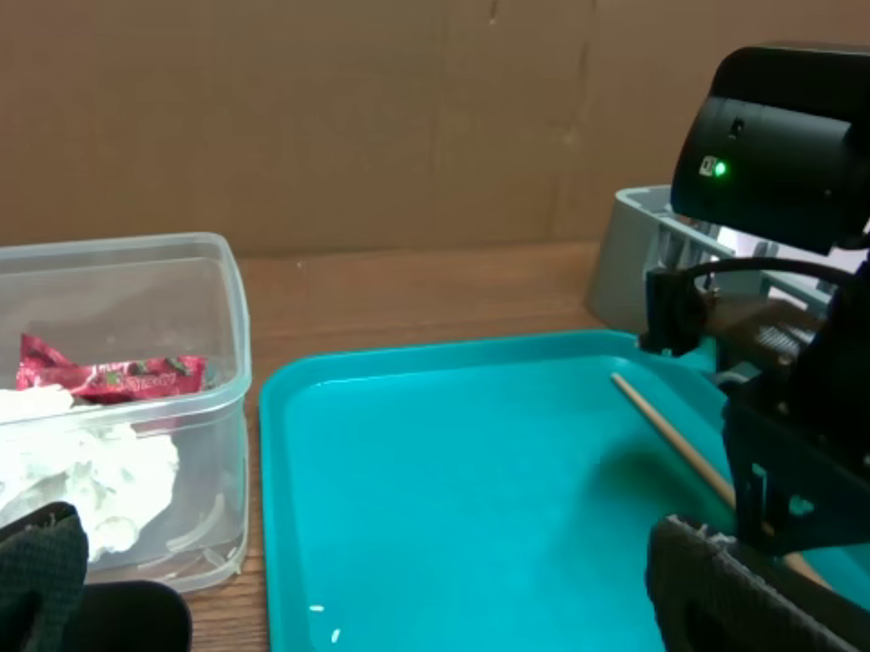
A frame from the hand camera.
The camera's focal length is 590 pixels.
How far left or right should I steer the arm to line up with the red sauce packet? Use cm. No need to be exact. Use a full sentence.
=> The off-center distance of the red sauce packet from the gripper centerline is 15 cm left.
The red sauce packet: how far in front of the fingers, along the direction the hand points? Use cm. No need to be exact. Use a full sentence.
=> Looking down the gripper's axis, the fingertips are behind the red sauce packet by 22 cm.
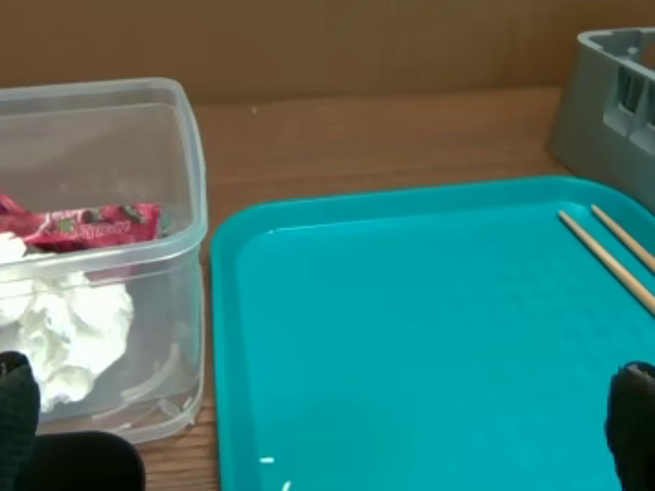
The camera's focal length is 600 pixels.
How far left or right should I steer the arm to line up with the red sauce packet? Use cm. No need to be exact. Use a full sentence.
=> The off-center distance of the red sauce packet from the gripper centerline is 15 cm left.
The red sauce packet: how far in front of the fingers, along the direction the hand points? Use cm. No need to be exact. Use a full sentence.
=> Looking down the gripper's axis, the fingertips are behind the red sauce packet by 22 cm.
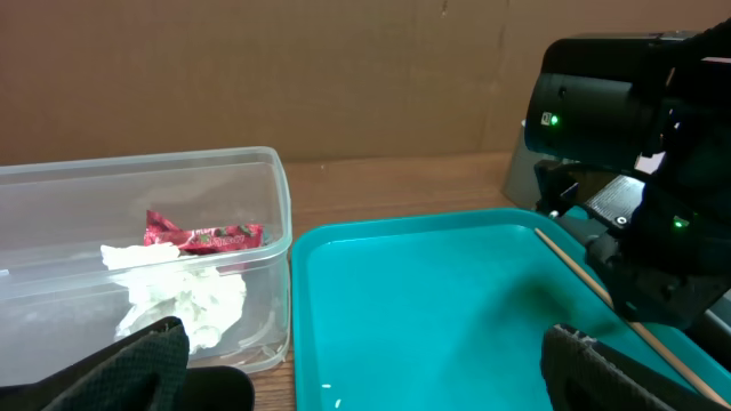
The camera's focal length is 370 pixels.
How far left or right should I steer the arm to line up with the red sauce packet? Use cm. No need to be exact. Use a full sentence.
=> The off-center distance of the red sauce packet from the gripper centerline is 15 cm left.
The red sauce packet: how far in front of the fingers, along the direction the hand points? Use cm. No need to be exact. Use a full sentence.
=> Looking down the gripper's axis, the fingertips are behind the red sauce packet by 22 cm.
